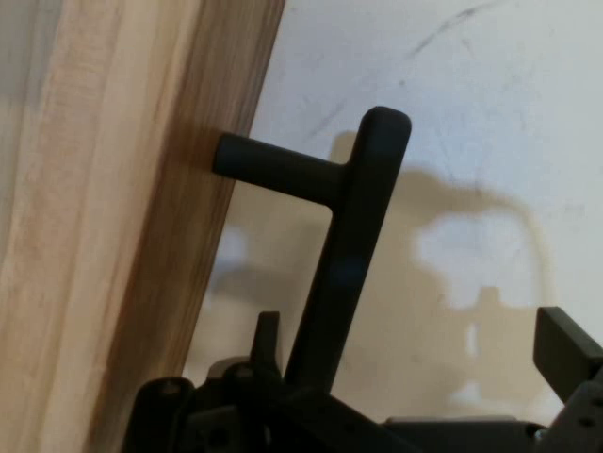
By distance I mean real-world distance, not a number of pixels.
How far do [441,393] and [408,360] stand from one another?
19mm

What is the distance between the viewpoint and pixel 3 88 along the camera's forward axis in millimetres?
245

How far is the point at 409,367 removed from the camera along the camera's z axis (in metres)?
0.24

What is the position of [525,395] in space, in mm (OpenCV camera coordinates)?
(94, 72, 243)

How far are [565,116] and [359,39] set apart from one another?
0.09 m

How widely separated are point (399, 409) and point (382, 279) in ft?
0.19

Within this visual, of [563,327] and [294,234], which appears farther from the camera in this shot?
[294,234]

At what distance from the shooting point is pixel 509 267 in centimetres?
23.8

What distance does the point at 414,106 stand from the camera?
0.23 m

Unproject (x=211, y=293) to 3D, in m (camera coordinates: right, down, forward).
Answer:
(-0.039, 0.030, 0.248)

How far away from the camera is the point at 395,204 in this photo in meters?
0.24

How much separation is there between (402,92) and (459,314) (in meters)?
0.10

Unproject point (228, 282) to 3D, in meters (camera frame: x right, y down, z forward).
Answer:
(-0.032, 0.025, 0.247)

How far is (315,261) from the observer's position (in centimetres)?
24.4

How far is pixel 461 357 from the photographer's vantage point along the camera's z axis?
24.3cm

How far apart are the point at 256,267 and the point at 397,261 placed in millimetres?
60

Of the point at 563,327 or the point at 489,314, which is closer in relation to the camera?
the point at 563,327

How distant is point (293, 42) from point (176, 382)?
15.8 centimetres

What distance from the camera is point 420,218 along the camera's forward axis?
0.24m

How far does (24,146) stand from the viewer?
0.812ft
